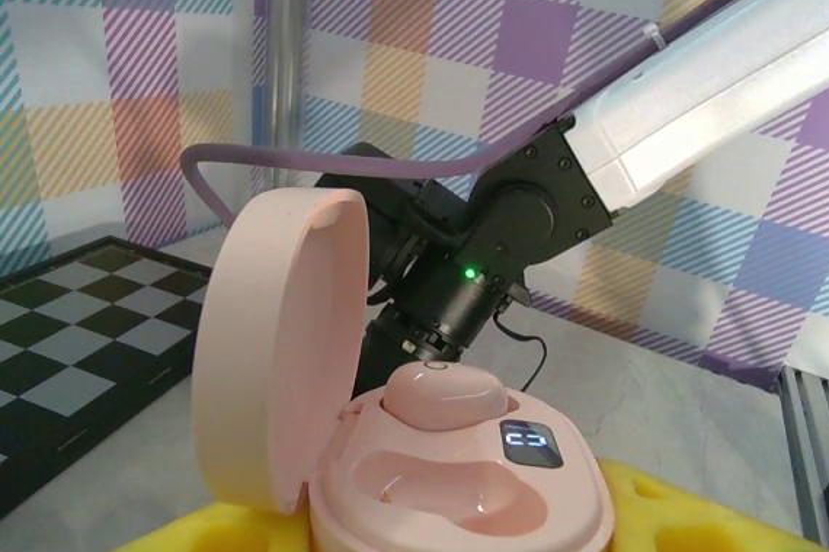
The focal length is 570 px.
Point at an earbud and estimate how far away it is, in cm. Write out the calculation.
Location: (428, 394)
Edge pixels: (384, 396), (506, 396)
Size in the image = 506 - 384 = 122 px
Physical size ≈ 2.0 cm
Distance from the camera = focal length × physical size / size in the image = 570 × 2.0 / 122 = 9.3 cm
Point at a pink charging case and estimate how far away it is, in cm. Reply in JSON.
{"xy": [467, 532], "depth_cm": 6.0}
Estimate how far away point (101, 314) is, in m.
0.468
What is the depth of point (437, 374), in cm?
9.1
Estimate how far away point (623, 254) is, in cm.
71.9
